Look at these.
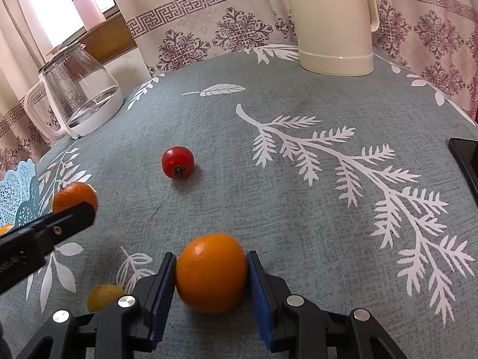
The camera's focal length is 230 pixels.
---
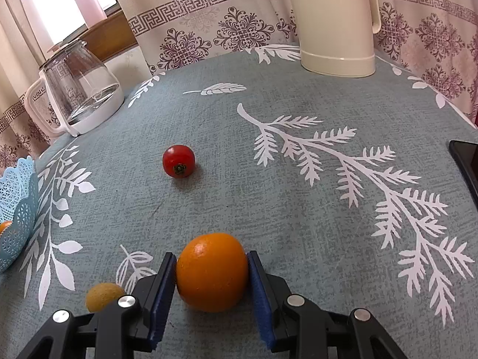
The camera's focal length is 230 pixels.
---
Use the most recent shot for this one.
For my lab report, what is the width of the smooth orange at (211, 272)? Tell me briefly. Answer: About 3.5 centimetres.
